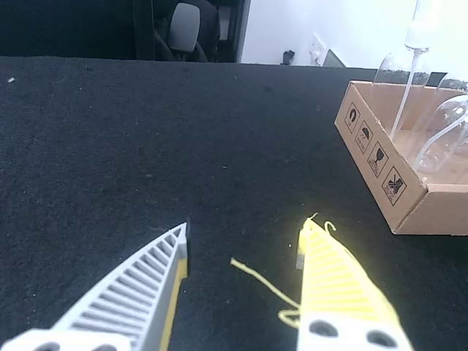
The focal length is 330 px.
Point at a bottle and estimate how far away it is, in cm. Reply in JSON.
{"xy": [402, 77], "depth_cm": 31.8}
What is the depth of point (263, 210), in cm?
28.4
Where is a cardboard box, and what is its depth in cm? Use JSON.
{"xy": [414, 206], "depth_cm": 25.4}
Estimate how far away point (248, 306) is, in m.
0.223
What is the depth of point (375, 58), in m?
1.164
